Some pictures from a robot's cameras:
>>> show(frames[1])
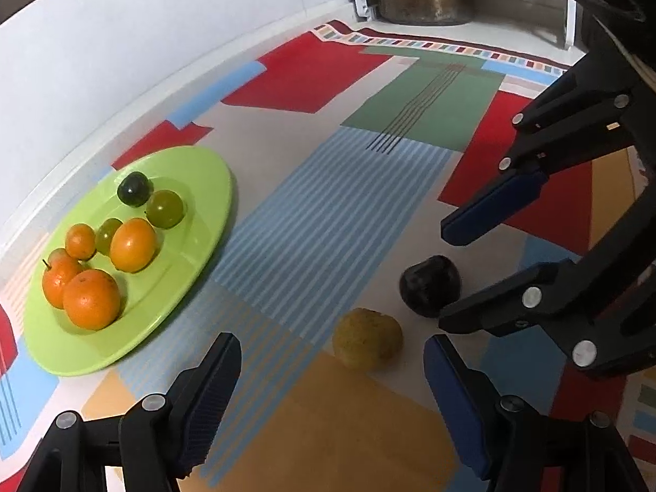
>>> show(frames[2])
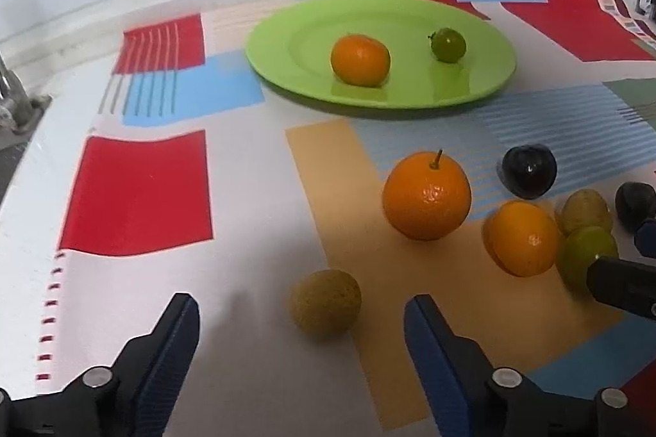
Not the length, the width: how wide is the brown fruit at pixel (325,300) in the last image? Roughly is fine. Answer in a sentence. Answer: To fit around the brown fruit at pixel (325,300) in the last image, the fingers should spread 3 centimetres.
